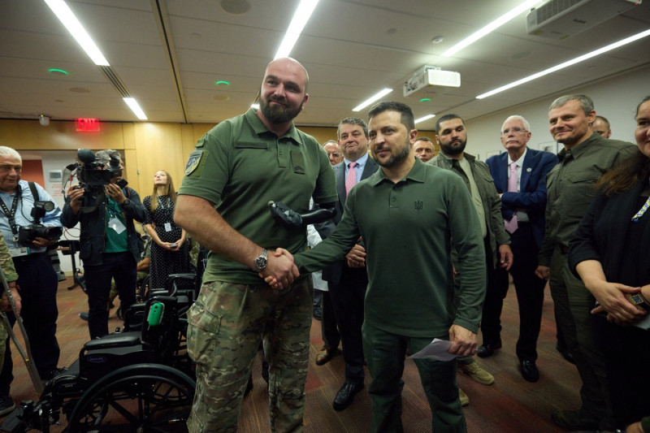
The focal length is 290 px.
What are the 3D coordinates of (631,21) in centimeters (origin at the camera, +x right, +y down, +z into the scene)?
(368, -234, 343)

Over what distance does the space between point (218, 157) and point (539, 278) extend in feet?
7.68

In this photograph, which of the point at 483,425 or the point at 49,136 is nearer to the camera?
the point at 483,425

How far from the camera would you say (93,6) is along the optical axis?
2711 millimetres

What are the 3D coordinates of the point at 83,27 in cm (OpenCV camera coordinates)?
(-257, -202, 304)

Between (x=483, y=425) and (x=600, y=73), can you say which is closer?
(x=483, y=425)

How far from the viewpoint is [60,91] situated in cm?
462

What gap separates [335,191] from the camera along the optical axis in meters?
1.41

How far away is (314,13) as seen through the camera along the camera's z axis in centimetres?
299

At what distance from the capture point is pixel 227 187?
3.60 feet

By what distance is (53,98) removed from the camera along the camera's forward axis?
492cm

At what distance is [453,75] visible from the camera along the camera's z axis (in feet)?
14.9

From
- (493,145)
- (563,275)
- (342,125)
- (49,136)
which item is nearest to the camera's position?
(563,275)

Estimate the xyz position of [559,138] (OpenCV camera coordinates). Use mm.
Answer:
(1464, -487, 1786)

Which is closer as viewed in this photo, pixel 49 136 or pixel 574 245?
pixel 574 245

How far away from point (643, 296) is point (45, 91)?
702 cm

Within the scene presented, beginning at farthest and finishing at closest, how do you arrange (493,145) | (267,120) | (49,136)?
1. (493,145)
2. (49,136)
3. (267,120)

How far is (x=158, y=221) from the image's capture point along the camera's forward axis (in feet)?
10.4

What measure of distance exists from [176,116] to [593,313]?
7.37 m

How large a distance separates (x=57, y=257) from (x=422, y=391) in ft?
10.1

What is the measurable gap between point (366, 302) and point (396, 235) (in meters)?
0.37

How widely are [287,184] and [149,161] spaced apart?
23.1ft

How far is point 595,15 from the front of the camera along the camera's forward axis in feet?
9.53
